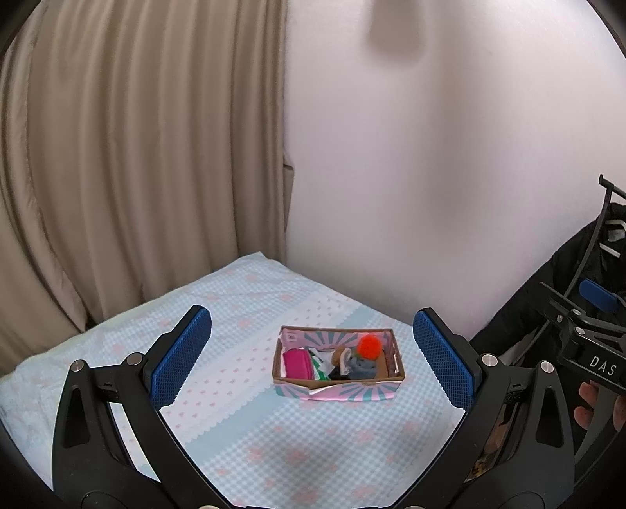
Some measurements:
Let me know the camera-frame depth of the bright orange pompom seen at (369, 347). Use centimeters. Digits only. 58.6
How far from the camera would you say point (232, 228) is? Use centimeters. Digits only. 106.0
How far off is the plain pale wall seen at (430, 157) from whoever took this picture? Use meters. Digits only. 0.652
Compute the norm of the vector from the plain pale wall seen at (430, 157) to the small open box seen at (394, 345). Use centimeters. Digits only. 56.3
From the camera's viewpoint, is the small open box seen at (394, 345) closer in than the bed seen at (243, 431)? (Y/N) N.
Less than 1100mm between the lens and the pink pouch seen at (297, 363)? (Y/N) Y.
